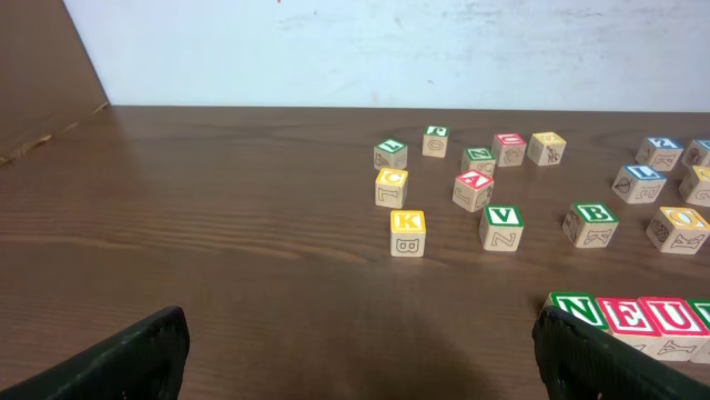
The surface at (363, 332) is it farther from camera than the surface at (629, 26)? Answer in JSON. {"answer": false}
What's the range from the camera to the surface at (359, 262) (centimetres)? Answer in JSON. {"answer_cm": 32.4}
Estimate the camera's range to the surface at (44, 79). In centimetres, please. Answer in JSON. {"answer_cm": 54.5}
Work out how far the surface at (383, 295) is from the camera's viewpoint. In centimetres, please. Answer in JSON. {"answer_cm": 29.5}
